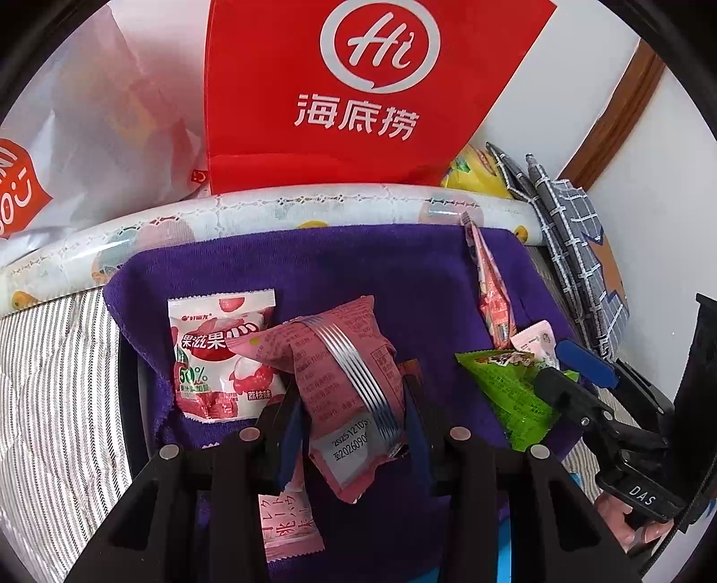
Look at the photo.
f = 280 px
- Give the depth of the pink snack packet @ (345, 381) relative to the camera. Give it in m. Reply in plain English.
- From the lens, the pink snack packet @ (345, 381) is about 0.098 metres away.
- does the purple towel @ (358, 268) sit further than 0.09 metres away from the lens
Return a boolean.
- true
- Depth estimate for point (219, 379), please. Give it in m. Reply in plain English.
- Point (219, 379) lies at roughly 0.124 metres from the camera.
- Answer this for the image: point (155, 249) closer to the camera than point (477, 243)? Return a boolean.
- true
- What depth does the camera see point (326, 306) at, in m? Reply in plain English.
- Along the camera's viewing axis, point (326, 306) is 0.178 metres out.
- How far is the purple towel @ (358, 268) located from point (219, 379), in m? Reply in plain English.
- The direct distance between the purple towel @ (358, 268) and point (219, 379) works out to 0.119 metres.
- How far does point (239, 106) lie from the point of view of this shot, in m? Reply in plain English.
- From where the picture was taken, point (239, 106) is about 0.135 metres away.
- How far away from the viewer does point (333, 114) sit, in m? Reply in plain English.
- From the viewpoint of this photo, point (333, 114) is 0.161 metres away.
